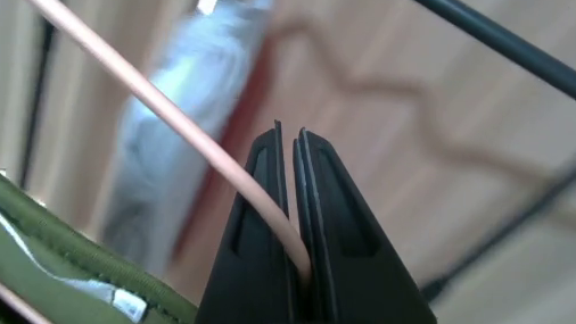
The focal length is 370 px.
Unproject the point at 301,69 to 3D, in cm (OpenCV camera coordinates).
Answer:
(2.2, -15.8, 63.7)

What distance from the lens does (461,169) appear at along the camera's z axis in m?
0.653

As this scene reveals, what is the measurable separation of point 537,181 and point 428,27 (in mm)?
318

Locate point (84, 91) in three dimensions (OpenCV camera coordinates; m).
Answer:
(-0.447, -0.156, 0.783)

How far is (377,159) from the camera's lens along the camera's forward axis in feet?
2.251

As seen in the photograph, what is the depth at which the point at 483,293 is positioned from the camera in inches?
31.43

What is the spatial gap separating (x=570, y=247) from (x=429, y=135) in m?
0.337

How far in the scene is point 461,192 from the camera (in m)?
0.677

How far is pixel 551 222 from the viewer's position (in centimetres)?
67.2

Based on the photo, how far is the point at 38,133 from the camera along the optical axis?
91.4cm

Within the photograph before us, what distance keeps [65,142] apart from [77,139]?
0.055 meters

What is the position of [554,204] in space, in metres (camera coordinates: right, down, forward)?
(0.451, 0.071, 0.652)

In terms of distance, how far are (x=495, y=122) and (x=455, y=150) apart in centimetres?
7.3

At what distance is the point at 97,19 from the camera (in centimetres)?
70.2

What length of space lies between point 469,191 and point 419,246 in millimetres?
157

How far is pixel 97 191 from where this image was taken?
37.64 inches

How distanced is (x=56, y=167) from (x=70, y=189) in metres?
0.070

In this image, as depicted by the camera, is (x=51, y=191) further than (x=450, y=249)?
Yes

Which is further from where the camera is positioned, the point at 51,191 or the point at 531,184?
the point at 51,191

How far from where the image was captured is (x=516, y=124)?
23.24 inches

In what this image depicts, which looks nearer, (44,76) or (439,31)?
(439,31)
